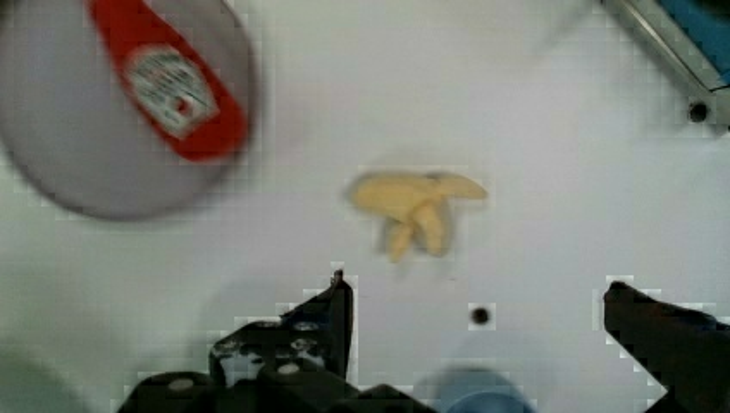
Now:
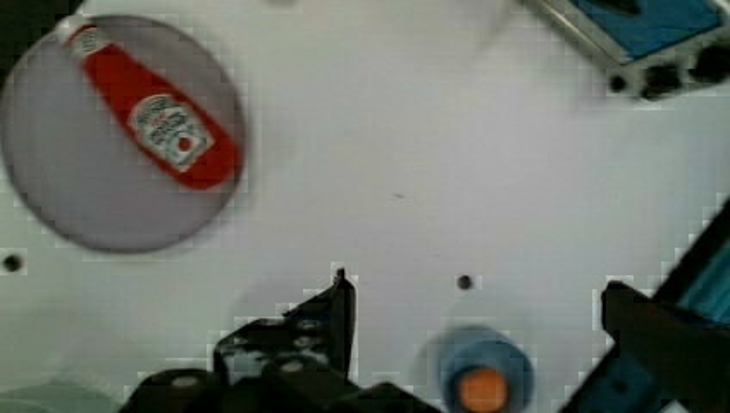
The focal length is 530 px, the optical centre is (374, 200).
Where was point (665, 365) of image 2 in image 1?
on the gripper
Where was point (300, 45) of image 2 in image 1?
out of view
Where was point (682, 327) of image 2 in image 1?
on the gripper
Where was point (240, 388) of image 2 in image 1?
on the gripper
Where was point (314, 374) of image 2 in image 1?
on the gripper
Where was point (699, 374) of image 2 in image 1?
on the gripper
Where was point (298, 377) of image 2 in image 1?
on the gripper
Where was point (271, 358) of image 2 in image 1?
on the gripper
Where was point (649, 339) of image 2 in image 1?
on the gripper
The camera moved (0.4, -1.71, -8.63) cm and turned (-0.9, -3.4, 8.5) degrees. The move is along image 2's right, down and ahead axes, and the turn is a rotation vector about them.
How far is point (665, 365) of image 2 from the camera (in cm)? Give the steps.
In image 1: it moves with the camera, so can't triangulate
Depth by eye ~ 13.5 cm
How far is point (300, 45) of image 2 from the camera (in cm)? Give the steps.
In image 1: out of view, so can't triangulate
Depth by eye ~ 44.0 cm
